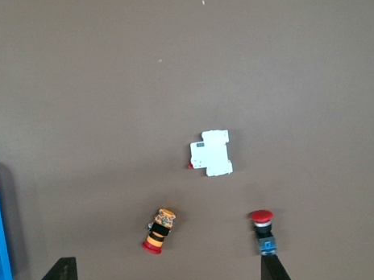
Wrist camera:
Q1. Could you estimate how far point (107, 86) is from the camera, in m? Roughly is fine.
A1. 0.57 m

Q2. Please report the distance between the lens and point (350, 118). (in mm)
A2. 552 mm

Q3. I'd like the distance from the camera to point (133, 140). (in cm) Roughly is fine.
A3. 57 cm

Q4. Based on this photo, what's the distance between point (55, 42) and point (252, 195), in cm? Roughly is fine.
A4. 46 cm

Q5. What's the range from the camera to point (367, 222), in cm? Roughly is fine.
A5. 56 cm

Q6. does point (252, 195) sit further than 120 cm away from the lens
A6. no

